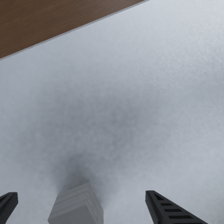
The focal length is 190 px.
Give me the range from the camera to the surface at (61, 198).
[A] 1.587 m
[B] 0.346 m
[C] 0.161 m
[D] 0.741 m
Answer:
C
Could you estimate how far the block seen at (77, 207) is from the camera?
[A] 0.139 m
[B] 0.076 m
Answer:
A
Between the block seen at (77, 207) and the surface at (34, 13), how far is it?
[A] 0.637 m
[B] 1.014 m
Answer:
B
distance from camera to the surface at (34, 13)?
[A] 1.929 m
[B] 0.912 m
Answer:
B
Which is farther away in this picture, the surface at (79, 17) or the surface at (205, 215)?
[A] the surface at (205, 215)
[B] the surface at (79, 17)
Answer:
B
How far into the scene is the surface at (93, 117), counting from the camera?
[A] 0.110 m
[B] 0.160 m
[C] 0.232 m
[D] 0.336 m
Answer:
B
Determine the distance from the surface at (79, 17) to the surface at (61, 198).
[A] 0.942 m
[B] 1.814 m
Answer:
A
